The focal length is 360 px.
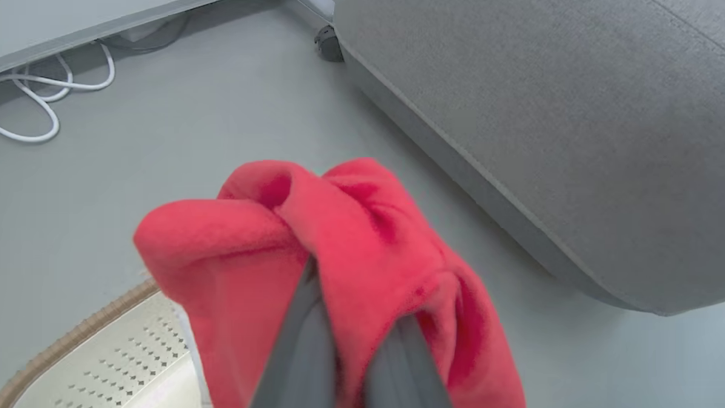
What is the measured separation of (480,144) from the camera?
0.409 meters

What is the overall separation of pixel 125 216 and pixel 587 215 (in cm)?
53.4

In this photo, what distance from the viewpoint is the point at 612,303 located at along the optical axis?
15.65 inches

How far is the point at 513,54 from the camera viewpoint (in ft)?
1.084

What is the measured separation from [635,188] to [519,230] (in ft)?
0.501

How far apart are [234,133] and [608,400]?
621mm

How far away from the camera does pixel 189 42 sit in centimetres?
64.4

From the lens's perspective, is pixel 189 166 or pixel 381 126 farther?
pixel 381 126

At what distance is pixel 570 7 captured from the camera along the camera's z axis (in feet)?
0.938

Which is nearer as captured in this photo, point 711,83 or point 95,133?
point 711,83

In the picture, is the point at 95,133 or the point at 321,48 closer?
the point at 95,133

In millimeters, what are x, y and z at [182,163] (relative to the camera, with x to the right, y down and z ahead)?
(-258, -59, 513)

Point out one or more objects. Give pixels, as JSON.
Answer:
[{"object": "red cloth", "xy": [335, 254]}]

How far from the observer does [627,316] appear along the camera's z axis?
495 mm

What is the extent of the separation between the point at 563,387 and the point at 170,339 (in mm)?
448

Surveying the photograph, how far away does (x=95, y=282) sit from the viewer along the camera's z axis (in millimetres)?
413

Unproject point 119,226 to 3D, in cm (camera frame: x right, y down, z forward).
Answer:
(-30.8, 2.9, 45.1)

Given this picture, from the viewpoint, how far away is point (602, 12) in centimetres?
27.4
